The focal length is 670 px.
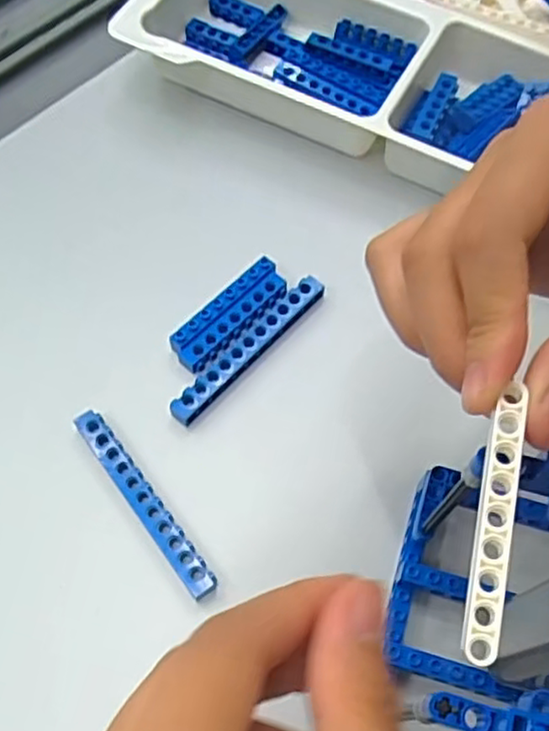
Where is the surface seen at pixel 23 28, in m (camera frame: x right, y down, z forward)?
(-0.146, -0.192, 0.435)

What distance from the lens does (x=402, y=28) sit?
40.2cm

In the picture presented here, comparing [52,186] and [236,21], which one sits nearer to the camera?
[52,186]

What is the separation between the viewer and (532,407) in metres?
0.169

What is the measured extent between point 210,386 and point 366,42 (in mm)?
227

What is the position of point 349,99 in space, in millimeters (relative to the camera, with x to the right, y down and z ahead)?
(41, -139, 393)

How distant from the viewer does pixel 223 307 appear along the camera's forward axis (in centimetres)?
32.3

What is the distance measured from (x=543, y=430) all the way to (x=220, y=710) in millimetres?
106

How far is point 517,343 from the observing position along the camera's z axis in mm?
170

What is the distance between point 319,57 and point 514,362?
28.2 centimetres

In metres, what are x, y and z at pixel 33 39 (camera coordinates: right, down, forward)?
(-0.138, -0.182, 0.426)

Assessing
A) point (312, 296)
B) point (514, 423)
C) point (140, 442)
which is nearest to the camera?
point (514, 423)

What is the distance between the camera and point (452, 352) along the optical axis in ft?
0.611

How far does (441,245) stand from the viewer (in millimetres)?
186

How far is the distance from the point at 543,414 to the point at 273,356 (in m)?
0.167

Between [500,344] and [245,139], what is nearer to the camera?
[500,344]

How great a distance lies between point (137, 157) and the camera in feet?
1.256

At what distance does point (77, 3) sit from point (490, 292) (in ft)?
1.203

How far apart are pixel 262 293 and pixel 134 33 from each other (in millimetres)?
158

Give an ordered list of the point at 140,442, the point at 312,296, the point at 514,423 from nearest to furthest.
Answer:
the point at 514,423 → the point at 140,442 → the point at 312,296

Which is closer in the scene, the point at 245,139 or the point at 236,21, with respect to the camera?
the point at 245,139

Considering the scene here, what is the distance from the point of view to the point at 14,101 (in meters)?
0.404

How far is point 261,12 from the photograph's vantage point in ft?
1.398
